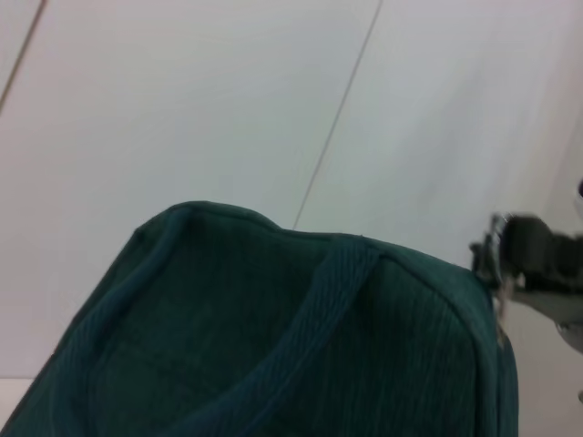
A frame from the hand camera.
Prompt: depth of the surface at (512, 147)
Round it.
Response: 1.15 m

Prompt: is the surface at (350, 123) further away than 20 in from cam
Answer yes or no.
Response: yes

